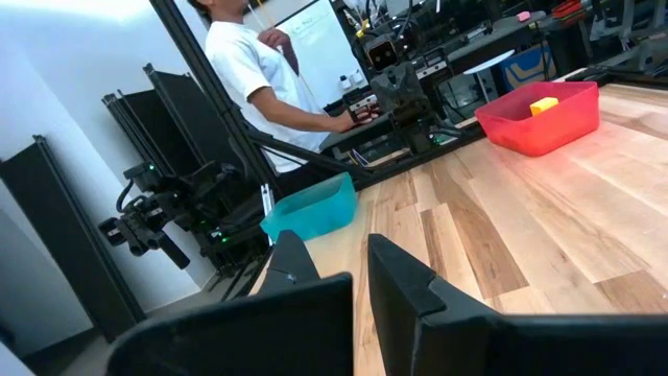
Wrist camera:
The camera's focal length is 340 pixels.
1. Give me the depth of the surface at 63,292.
3.12 meters
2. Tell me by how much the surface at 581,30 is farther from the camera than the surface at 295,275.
2.88 meters
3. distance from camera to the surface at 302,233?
0.67 meters
